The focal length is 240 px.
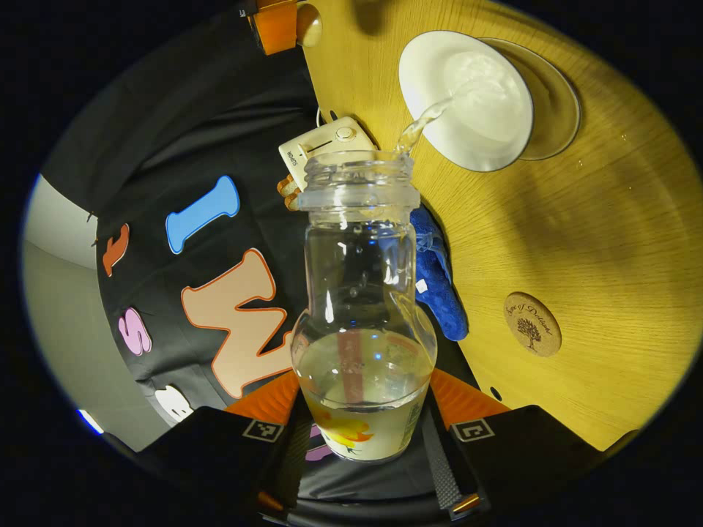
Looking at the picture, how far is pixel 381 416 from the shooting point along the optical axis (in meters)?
0.081

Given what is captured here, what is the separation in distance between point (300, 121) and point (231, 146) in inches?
8.86

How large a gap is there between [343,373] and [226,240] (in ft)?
1.908

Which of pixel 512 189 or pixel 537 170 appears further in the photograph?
pixel 512 189

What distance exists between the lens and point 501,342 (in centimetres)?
31.2

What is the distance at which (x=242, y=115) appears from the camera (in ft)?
1.849

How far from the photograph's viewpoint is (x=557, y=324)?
0.160 metres

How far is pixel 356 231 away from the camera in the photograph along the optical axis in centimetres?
8.0

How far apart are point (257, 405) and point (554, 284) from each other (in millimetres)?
245

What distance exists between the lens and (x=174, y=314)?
53.1 cm

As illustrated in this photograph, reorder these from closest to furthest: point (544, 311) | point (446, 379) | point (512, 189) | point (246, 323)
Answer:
point (446, 379) < point (512, 189) < point (544, 311) < point (246, 323)

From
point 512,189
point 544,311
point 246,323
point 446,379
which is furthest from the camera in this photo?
point 246,323

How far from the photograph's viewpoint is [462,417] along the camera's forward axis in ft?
0.236

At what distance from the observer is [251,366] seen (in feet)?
1.693

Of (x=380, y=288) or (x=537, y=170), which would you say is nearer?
(x=380, y=288)

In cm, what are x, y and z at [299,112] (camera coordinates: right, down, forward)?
(-16.7, -52.2, 56.2)

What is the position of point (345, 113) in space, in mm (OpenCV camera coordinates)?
(-19, -355, 396)

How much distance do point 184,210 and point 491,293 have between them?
2.580 feet

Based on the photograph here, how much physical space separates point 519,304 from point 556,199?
16.3 centimetres

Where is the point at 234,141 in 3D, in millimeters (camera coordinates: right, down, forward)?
(-365, -424, 564)

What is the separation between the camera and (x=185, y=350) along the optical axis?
516 mm

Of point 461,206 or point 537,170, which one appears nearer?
point 537,170

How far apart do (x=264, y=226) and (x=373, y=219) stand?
1.736 ft
